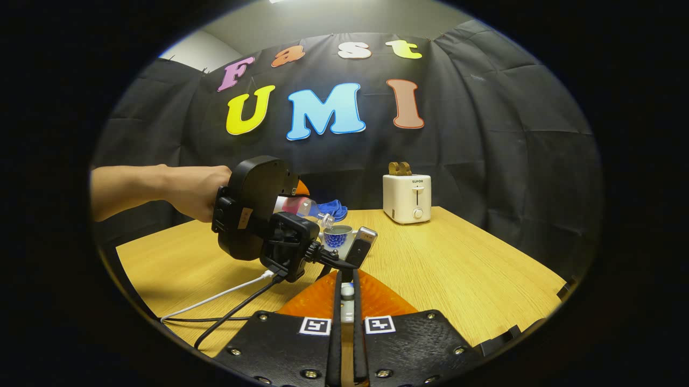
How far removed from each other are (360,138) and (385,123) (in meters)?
0.14

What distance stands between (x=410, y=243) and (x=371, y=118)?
0.60 meters

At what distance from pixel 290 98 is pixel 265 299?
0.89 meters

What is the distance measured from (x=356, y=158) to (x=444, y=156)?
1.359ft

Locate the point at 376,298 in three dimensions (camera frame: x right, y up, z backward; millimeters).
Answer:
(20, -74, -93)

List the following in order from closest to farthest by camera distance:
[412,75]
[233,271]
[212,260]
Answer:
[233,271], [212,260], [412,75]

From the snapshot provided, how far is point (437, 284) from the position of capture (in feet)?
0.68

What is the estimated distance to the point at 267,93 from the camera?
2.206 ft

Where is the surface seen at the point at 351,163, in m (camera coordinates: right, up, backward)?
(0.028, 0.167, -0.713)

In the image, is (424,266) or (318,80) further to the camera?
(318,80)

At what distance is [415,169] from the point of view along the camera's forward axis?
2.313 feet

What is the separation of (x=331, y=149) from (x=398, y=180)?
13.65 inches

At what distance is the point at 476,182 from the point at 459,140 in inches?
9.25

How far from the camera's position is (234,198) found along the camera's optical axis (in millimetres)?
131

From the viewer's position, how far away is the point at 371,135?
27.11 inches

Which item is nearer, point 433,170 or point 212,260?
point 212,260

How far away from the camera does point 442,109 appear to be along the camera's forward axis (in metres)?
0.64

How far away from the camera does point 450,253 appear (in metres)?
0.29

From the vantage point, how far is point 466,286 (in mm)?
181

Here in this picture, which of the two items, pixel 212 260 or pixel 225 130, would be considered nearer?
pixel 212 260

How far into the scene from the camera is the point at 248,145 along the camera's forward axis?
0.71m

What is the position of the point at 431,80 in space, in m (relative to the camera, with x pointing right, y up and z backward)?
(0.456, 0.702, -0.610)

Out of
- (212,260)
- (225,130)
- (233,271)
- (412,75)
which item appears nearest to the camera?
(233,271)
